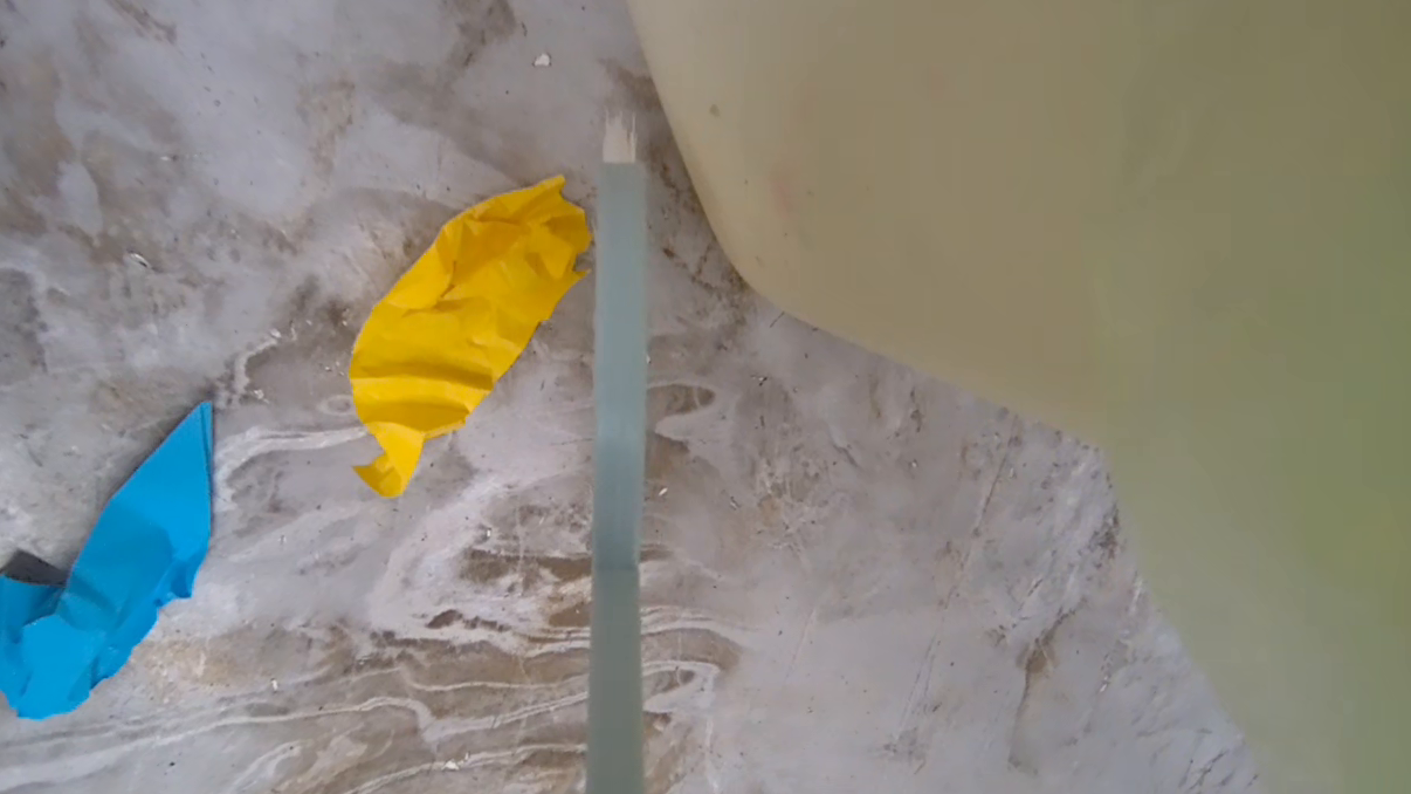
- To bring the yellow scrap at (458, 337) to the middle of the view, should the image content be dragged left or right?
= right
- To set a cup down right next to the blue scrap at (80, 593), which side of the image should it go on, left or right?
= left
- To centre the blue scrap at (80, 593) in a zoomed-in view, which direction should the image itself be dragged, left or right?
= right
